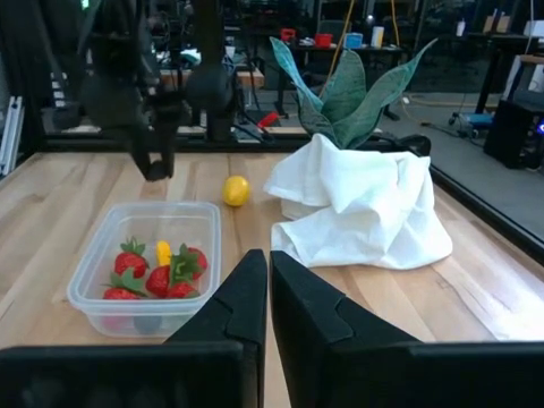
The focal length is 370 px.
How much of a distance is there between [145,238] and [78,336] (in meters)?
0.14

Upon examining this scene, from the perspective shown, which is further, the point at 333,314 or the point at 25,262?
the point at 25,262

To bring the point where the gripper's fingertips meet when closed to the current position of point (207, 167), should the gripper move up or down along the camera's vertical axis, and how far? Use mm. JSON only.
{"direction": "up", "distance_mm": 83}

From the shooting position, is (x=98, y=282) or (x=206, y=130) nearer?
(x=98, y=282)

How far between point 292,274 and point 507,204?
111.75 inches

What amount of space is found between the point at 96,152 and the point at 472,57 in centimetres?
500.2

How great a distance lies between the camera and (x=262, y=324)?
0.214 ft

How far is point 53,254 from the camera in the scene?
393 mm

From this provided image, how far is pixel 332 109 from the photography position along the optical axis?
440 millimetres

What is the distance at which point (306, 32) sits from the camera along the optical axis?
4.34 metres

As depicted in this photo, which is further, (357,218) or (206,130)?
(206,130)

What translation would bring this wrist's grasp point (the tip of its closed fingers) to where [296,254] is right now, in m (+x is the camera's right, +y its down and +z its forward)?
(0.025, 0.038, 0.306)

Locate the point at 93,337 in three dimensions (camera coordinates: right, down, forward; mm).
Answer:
(-151, 113, 301)

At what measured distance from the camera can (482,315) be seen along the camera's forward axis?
1.188ft

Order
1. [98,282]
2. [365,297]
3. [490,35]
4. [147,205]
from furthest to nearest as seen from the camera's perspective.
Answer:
[490,35] > [147,205] > [365,297] > [98,282]

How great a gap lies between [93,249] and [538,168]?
3.60 m

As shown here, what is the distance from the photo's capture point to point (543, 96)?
3.17m

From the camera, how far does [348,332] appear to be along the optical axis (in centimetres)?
6.4

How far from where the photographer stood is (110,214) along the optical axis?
382 mm

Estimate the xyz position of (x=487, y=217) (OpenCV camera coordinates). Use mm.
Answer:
(290, 18, 522)

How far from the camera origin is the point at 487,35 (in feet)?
11.52

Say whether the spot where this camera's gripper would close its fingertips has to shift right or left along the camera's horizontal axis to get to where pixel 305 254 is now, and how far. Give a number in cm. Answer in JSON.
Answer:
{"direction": "right", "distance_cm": 3.4}

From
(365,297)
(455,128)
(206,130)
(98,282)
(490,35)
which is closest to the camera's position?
(98,282)

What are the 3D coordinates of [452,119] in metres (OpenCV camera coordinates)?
(1.911, -0.899, 4.082)

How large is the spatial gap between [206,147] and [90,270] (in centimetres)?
43.4

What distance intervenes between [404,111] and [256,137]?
4.21 meters

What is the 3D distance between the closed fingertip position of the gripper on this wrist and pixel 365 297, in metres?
0.29
